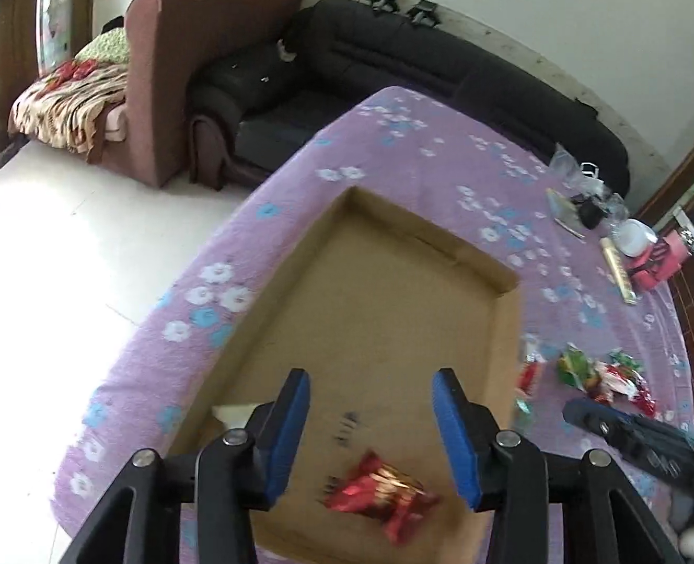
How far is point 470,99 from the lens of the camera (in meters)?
1.18

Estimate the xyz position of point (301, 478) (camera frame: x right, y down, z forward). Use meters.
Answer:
(-0.031, 0.126, 0.179)

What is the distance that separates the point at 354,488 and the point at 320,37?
160.0 cm

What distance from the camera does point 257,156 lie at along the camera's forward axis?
1108 mm

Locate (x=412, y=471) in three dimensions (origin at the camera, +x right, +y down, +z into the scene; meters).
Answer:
(0.045, 0.135, 0.198)

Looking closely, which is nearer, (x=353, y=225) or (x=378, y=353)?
(x=378, y=353)

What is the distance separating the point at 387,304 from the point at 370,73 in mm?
1331

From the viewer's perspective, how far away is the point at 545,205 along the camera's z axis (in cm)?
49.1

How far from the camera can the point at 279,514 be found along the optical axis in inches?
6.33

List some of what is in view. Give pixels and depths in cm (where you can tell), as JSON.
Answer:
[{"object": "white snack packet", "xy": [232, 414], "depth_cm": 18.5}, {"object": "purple flowered tablecloth", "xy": [426, 151], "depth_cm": 46.2}, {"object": "red foil snack", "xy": [384, 494], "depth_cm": 16.2}, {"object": "black sofa", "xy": [426, 62], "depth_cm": 114.8}, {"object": "pink container", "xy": [658, 264]}, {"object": "brown armchair", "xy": [185, 78], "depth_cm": 93.1}]

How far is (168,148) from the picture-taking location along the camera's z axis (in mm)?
1110

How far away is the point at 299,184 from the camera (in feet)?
1.09

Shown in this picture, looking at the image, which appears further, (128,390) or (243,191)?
(243,191)

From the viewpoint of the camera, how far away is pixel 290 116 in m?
1.09

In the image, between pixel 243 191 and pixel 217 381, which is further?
pixel 243 191

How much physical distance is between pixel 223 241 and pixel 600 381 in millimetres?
423

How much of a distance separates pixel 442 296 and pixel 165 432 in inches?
10.34

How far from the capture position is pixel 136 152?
1070 mm
